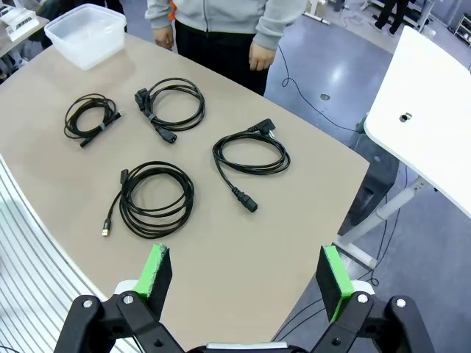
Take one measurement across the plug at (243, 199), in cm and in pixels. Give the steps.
Actual span ~ 6.3 cm
Edges: (232, 189), (256, 210)
Span in the image = sqrt((256 - 232)**2 + (210 - 189)**2) = 32 px
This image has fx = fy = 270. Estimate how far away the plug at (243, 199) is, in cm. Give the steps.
Depth = focal length * actual span / span in the image = 270 * 6.3 / 32 = 53.2 cm
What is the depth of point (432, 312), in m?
1.217
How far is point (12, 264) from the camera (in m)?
0.418
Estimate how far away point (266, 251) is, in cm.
49.0
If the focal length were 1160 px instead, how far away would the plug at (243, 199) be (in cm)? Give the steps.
Depth = focal length * actual span / span in the image = 1160 * 6.3 / 32 = 228.4 cm
